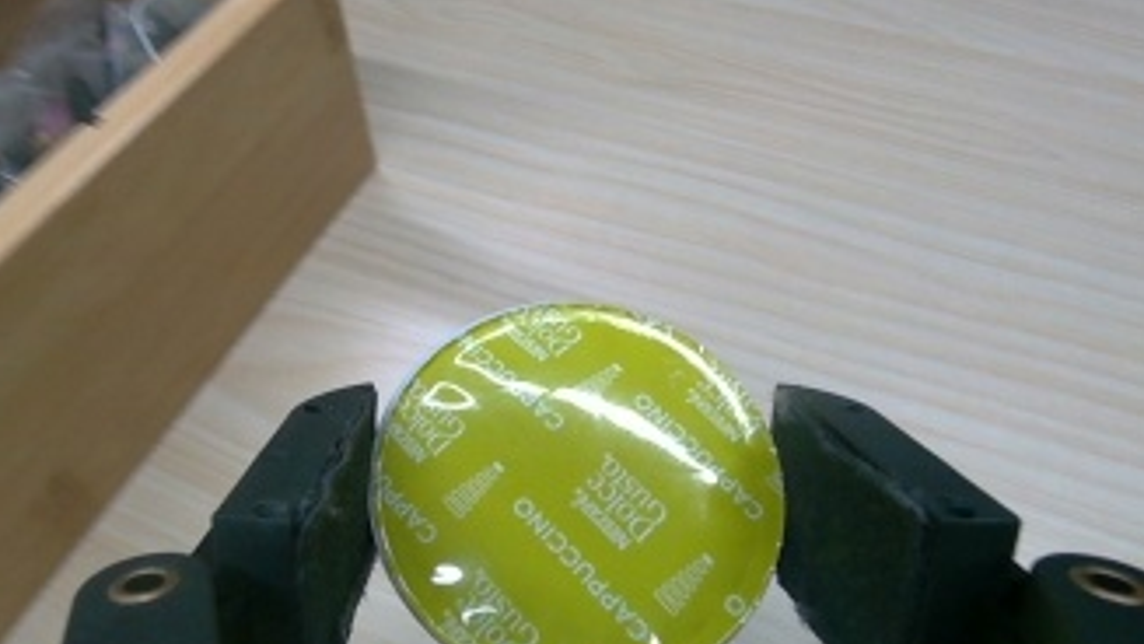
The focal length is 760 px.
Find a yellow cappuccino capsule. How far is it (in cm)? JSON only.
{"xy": [582, 502], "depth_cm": 8.0}
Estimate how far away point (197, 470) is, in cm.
20.2
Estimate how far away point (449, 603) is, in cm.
8.1
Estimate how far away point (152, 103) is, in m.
0.170
